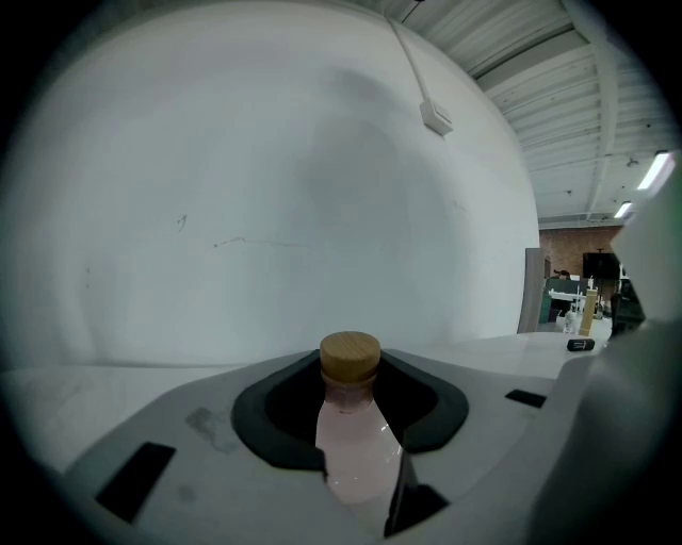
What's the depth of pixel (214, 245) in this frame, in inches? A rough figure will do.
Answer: 7 in.
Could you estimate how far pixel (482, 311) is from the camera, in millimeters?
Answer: 438 mm.
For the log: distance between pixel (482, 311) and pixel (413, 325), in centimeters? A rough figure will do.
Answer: 35 cm.
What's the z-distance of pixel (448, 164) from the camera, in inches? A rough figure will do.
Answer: 14 in.
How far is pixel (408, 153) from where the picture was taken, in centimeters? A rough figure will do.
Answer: 29 cm.
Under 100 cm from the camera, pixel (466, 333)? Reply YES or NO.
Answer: YES.
